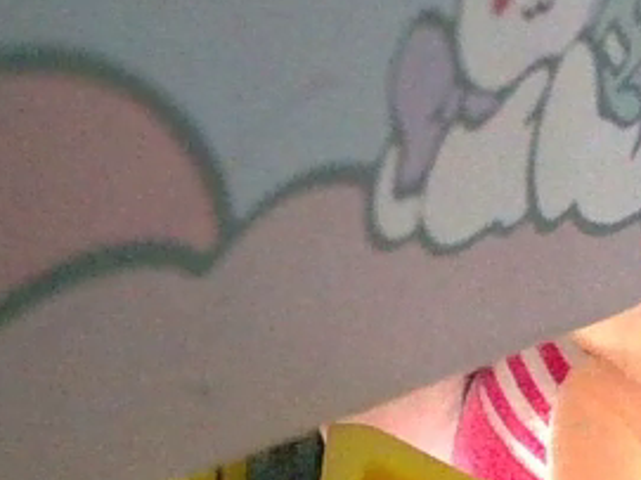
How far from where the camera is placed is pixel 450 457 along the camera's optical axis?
30.7 centimetres

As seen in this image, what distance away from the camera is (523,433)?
0.874 feet

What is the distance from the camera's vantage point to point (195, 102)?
0.164 ft

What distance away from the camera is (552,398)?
25.6 cm

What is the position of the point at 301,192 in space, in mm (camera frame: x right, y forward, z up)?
(-1, 58, 3)

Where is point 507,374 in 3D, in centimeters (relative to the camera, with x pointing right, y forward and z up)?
(5.3, 27.5, -3.8)

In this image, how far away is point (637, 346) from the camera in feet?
0.75

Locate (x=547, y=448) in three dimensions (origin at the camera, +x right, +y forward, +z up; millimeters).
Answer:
(58, 253, -53)

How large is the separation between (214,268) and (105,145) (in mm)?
12

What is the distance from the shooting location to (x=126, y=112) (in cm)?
4.8

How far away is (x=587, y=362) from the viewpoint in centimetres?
25.0

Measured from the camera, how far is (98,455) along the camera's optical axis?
55 millimetres

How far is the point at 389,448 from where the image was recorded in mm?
89
